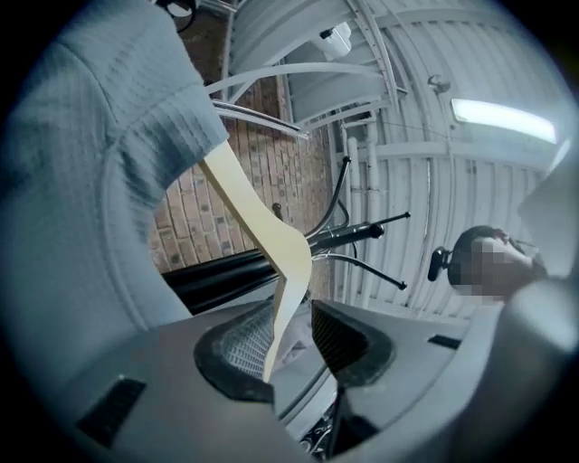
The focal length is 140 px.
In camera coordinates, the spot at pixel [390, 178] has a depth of 126.6 centimetres.
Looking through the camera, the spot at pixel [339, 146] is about 135.2 centimetres away.
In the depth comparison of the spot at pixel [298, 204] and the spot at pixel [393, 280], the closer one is the spot at pixel [393, 280].
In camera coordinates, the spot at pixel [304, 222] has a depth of 108.1 centimetres.
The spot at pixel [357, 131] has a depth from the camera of 120.2 centimetres.
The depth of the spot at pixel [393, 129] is 107.4 centimetres.
